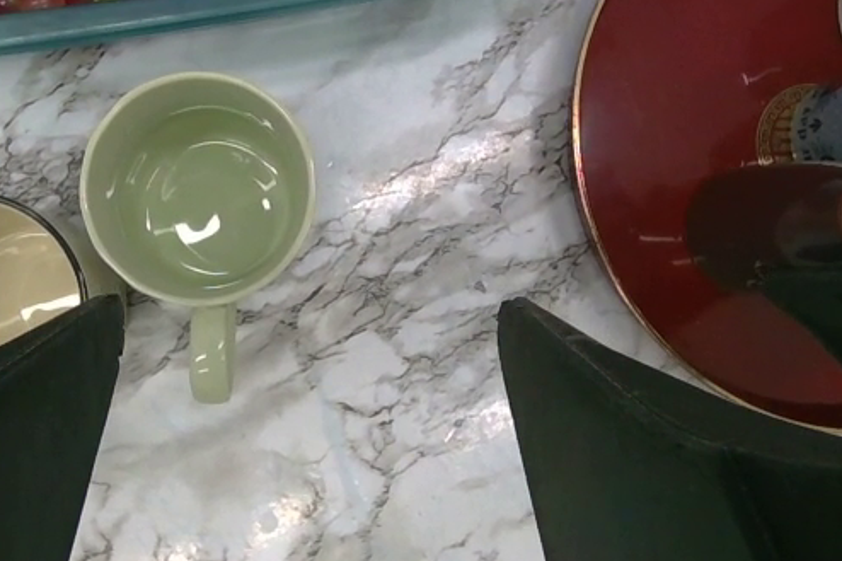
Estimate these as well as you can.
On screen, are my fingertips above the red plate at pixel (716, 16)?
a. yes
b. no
b. no
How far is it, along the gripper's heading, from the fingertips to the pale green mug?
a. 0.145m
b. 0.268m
a. 0.145m
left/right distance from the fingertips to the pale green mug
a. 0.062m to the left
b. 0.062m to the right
a. 0.062m to the left
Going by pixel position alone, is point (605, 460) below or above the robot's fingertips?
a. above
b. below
b. below
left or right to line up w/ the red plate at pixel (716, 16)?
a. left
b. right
b. right
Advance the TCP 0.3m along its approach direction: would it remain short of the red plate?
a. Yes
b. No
b. No
